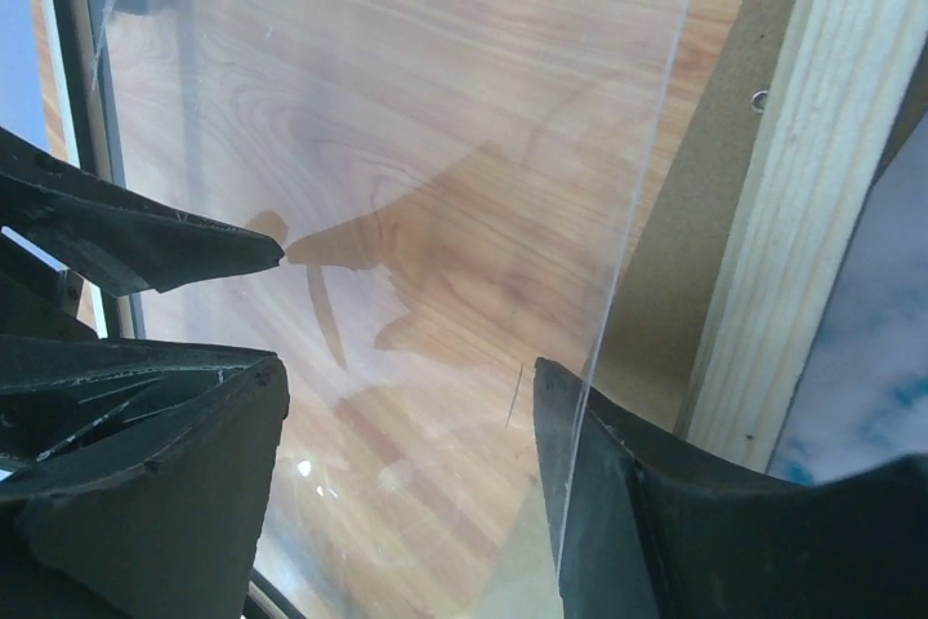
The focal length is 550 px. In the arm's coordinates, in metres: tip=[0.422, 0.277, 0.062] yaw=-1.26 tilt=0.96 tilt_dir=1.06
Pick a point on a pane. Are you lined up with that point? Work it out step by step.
Pane: pixel (413, 134)
Where the gripper would land if lowered straight down: (501, 339)
Offset right in the picture ≈ -0.038 m
Offset up in the picture ≈ 0.066 m
Picture right, in the arm's axes = (cos(yaw), sin(yaw)) = (cos(-1.26), sin(-1.26)) = (0.306, -0.952)
Picture up, in the arm's axes = (-sin(yaw), cos(yaw)) = (0.952, 0.306)
Move = offset right · picture right + offset up · picture up = -0.038 · (0.306, -0.952) + 0.066 · (0.952, 0.306) = (0.051, 0.056) m
New position = tip + move = (0.422, 0.277) + (0.051, 0.056) = (0.473, 0.333) m
Distance to move = √(0.051² + 0.056²) = 0.076 m
Lined up (within 0.02 m)? 0.076 ≥ 0.02, so no
